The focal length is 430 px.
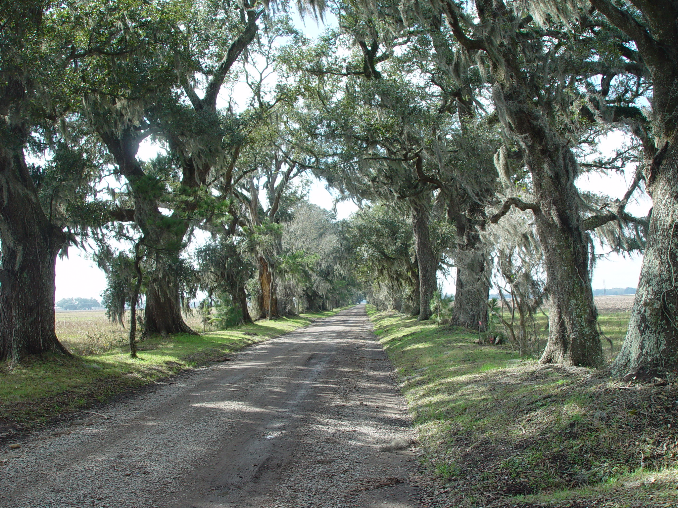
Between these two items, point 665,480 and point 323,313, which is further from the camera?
point 323,313

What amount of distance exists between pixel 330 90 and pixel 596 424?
597 inches

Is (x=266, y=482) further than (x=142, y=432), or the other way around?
(x=142, y=432)

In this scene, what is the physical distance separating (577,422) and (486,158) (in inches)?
398

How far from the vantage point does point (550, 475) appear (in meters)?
3.65

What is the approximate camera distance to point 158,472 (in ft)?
14.1

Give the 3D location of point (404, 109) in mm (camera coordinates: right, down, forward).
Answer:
(1995, -4387, 13148)

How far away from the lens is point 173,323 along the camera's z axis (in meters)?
17.0

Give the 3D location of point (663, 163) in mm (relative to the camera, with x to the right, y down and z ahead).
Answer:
(3794, -1054, 5062)

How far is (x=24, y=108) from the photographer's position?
29.9ft

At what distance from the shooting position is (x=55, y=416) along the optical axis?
6.44 m

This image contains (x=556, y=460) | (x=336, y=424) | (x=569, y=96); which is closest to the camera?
(x=556, y=460)

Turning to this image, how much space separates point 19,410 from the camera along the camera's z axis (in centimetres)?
637

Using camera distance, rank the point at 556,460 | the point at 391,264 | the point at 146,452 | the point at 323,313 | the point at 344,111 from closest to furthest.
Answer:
the point at 556,460 < the point at 146,452 < the point at 344,111 < the point at 391,264 < the point at 323,313

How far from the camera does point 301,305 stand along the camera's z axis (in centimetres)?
4772

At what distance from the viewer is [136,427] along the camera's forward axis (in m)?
5.85

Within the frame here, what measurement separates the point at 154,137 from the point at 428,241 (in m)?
12.0

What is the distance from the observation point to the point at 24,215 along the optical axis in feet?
31.8

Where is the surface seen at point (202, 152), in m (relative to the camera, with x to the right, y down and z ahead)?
(-4.86, -3.62, 15.39)

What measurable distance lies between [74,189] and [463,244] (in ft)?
39.3

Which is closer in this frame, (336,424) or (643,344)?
(643,344)

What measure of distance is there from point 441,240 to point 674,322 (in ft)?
59.5

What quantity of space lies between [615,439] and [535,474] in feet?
2.53
